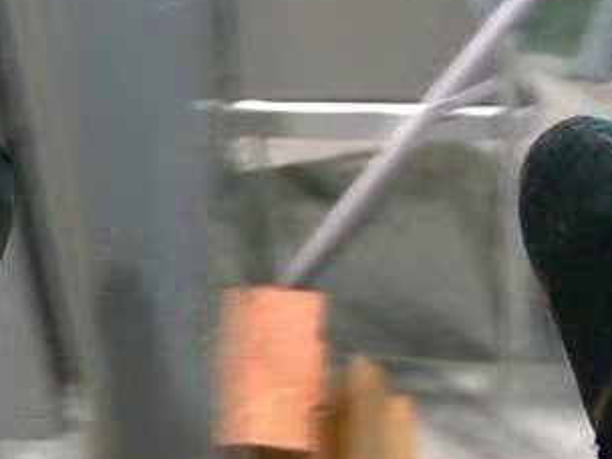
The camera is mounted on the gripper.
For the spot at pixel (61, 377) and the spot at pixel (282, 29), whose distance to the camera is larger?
the spot at pixel (282, 29)
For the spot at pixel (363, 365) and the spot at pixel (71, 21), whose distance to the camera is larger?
the spot at pixel (363, 365)
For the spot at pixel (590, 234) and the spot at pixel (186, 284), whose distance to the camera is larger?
the spot at pixel (186, 284)
